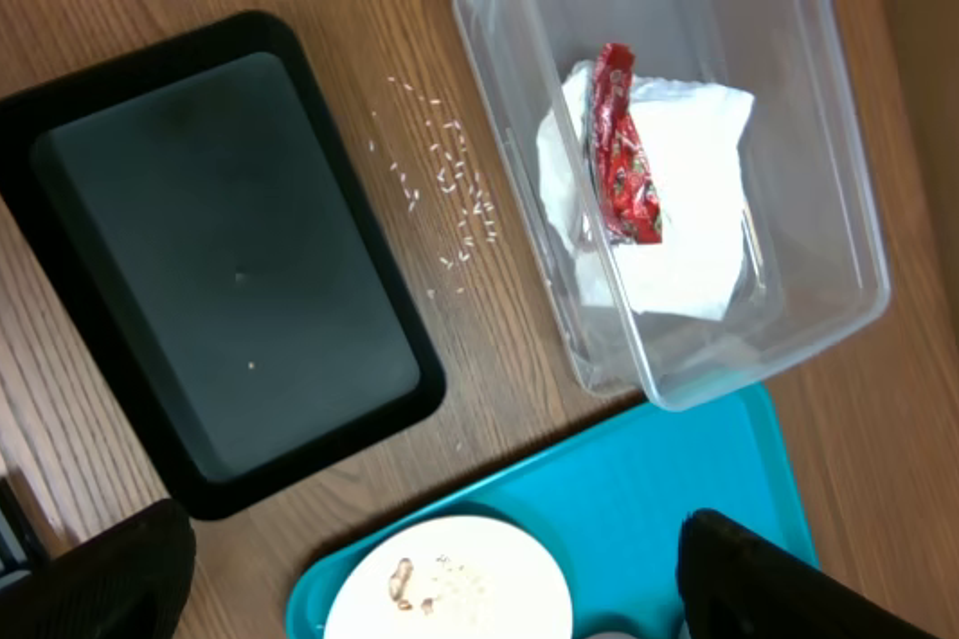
Which vertical rule-of-thirds line is the red wrapper farther from: left or right?
Options: left | right
left

To place a caption next to the red wrapper outside the gap between the red wrapper and the gripper, should it sit to the left or right of the red wrapper?
Options: left | right
right

